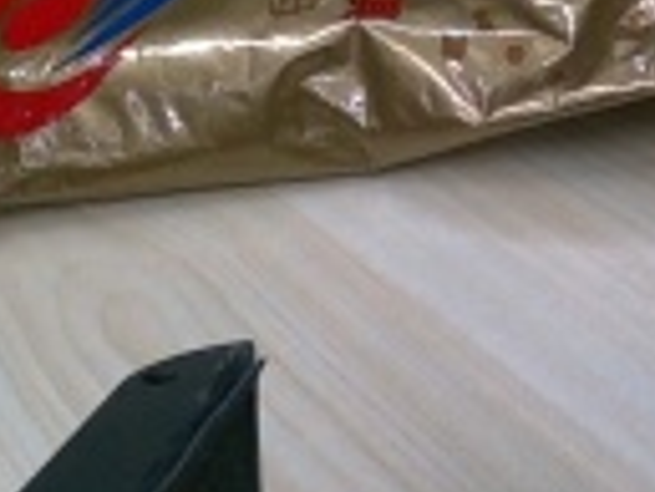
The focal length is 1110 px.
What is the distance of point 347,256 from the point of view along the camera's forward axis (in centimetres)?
19.2

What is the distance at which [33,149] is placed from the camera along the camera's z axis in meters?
0.213

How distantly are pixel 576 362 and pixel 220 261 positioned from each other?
0.070 meters

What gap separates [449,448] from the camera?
16.2 cm

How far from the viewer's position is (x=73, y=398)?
0.197m

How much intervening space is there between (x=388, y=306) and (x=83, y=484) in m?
0.111

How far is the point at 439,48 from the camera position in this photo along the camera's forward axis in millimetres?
181

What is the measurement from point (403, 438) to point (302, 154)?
0.057m

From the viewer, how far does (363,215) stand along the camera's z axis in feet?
0.642

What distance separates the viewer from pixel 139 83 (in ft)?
0.667

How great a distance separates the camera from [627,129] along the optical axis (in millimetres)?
184

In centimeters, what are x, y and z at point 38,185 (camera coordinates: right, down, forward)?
(-5.2, -1.1, 21.6)

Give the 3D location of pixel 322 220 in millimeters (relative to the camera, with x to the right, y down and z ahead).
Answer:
(0, -4, 199)

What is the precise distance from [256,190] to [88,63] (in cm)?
3.7

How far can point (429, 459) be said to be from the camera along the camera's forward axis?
0.162m

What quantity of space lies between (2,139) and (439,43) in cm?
8.6

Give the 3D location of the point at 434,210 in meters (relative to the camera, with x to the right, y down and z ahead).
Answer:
(0.019, -0.006, 0.190)

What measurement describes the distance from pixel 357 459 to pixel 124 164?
75mm
